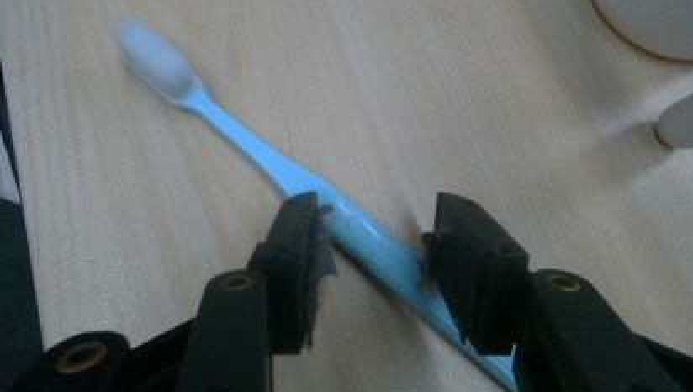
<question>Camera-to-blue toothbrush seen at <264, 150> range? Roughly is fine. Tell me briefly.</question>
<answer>Depth: 5 inches.</answer>
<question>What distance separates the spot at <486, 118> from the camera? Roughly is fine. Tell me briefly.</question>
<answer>Estimated at 5 inches.</answer>
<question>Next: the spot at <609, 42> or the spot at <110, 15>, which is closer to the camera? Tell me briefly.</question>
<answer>Should be the spot at <110, 15>.</answer>
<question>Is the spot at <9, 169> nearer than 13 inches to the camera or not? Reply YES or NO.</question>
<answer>YES</answer>
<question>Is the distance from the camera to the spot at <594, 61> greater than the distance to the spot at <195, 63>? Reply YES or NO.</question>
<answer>YES</answer>
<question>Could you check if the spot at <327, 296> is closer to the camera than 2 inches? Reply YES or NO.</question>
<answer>NO</answer>
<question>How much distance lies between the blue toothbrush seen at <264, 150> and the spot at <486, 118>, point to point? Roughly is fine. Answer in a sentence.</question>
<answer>It comes to 3 inches.</answer>
